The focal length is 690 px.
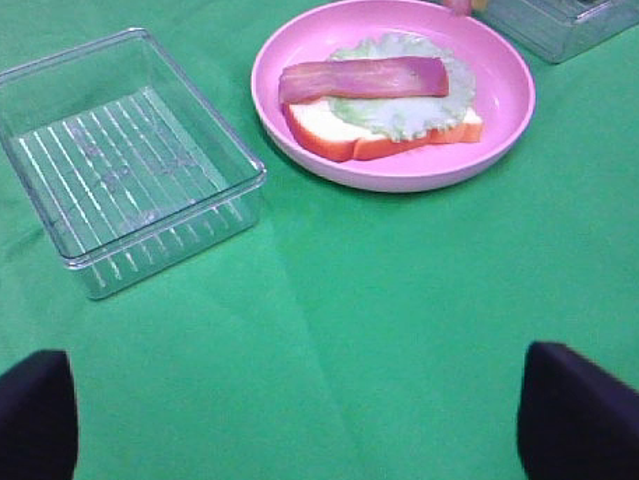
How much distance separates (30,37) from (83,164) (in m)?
0.174

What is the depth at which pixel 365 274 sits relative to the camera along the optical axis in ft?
1.450

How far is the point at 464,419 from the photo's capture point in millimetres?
384

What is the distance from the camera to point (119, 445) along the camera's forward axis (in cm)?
36.9

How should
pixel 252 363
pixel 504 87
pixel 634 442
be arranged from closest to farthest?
1. pixel 634 442
2. pixel 252 363
3. pixel 504 87

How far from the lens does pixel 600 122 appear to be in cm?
53.8

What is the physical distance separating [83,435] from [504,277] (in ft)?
0.875

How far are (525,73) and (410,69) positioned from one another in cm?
8.7

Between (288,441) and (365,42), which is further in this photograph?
(365,42)

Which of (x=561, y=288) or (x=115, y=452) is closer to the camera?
(x=115, y=452)

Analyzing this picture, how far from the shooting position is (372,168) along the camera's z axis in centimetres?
49.1

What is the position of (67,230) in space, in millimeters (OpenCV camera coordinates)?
(-168, -7, 458)

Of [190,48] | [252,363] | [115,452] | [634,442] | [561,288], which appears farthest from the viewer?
[190,48]

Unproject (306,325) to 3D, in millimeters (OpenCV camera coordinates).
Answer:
(-8, 51, 418)

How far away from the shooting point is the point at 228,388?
0.391 meters

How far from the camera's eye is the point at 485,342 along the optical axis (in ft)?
1.362

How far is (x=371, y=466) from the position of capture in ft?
1.204

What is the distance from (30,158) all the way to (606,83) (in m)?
0.455

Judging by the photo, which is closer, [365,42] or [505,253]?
[505,253]

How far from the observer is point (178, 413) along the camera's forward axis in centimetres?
38.1

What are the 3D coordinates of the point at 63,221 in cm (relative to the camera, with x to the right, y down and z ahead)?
(-17.3, -1.2, 46.2)

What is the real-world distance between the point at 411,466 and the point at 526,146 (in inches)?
10.38

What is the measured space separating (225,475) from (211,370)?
61 millimetres
